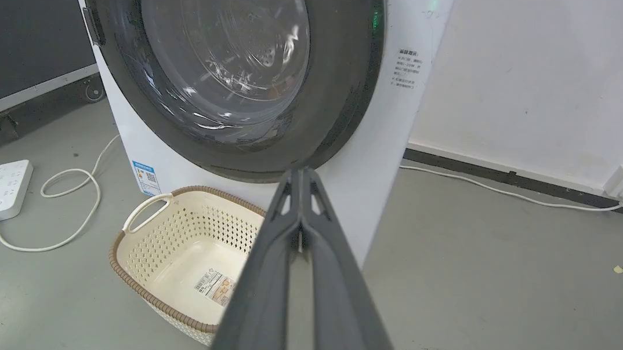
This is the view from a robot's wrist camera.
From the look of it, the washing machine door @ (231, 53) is 46.6 centimetres from the camera.
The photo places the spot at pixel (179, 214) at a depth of 62.1 centimetres.
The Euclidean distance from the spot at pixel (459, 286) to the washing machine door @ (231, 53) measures 68.7 centimetres.
